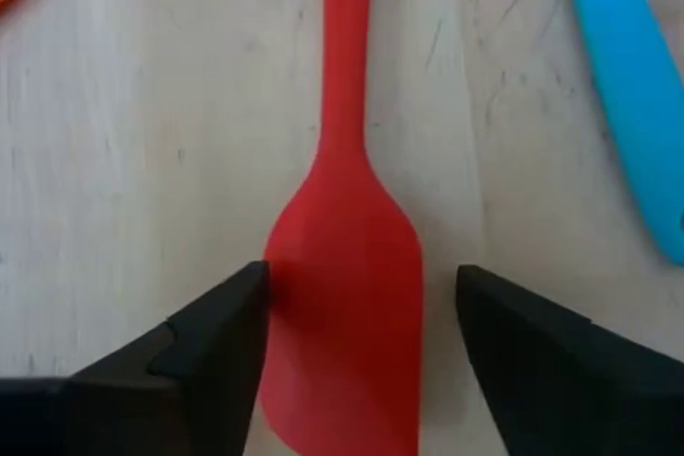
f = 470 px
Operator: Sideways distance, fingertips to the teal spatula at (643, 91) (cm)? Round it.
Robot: right by 6cm
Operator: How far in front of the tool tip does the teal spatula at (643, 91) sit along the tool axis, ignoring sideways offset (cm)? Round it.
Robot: ~1cm
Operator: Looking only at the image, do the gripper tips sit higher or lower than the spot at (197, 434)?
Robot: higher
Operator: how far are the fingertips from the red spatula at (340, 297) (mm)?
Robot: ~11mm
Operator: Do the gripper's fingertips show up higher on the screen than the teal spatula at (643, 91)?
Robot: no
